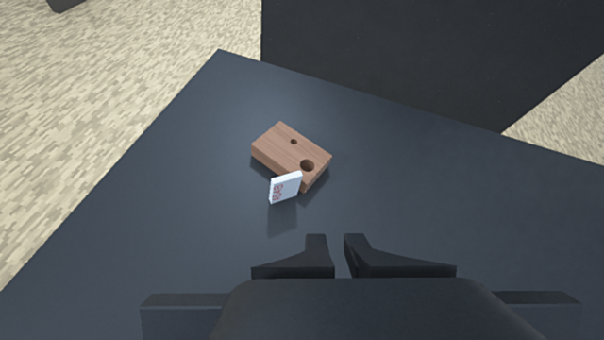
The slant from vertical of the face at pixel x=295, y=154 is 90 degrees.
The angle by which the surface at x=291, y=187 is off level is 90 degrees.
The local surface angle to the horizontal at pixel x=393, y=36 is 90 degrees.
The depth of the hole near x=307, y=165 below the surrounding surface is 0.9 in.
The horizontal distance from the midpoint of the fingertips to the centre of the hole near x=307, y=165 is 6.0 in.
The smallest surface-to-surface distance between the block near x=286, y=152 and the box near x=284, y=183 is 0.2 in.
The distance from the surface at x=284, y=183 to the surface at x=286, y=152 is 2.6 in.
